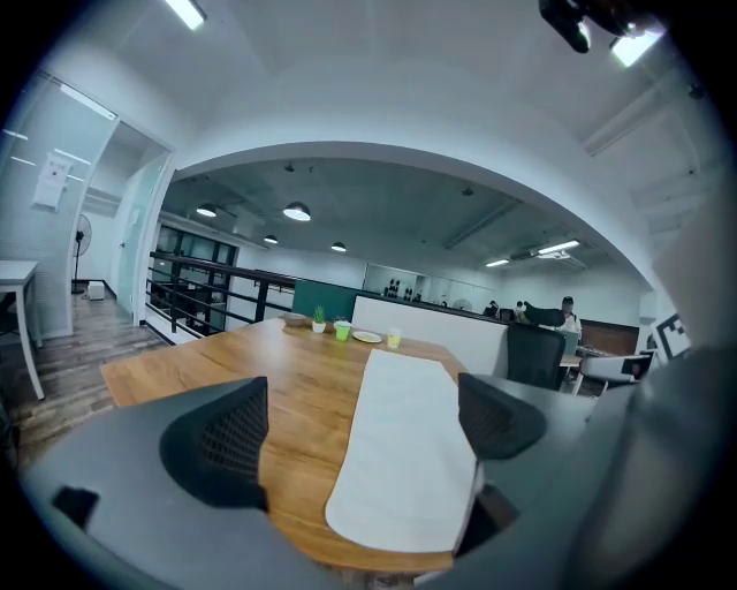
How long would a straight line from the point at column 496, row 198 to the towel located at column 403, row 451 be?
Roughly 414 centimetres
Along the viewing direction, how far away is the towel located at column 403, row 451?
Roughly 24 centimetres
Can you tell me which is farther away, the point at column 522, row 228 or the point at column 328, row 163?
The point at column 522, row 228
